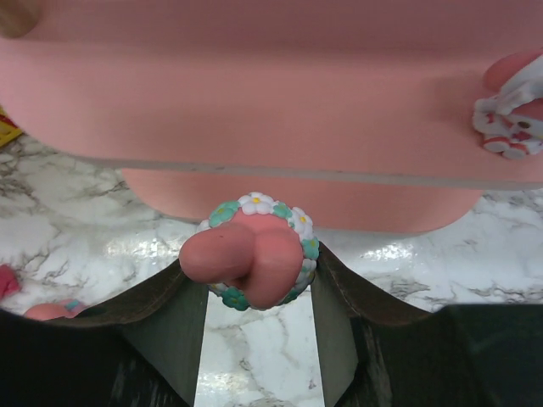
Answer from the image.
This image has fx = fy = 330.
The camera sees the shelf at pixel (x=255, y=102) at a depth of 182 mm.
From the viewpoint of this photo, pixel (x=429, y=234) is 355 mm away.
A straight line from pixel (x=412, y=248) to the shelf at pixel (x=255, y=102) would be 253 mm long.
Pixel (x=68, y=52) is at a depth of 195 mm.
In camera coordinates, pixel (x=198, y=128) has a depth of 180 mm.
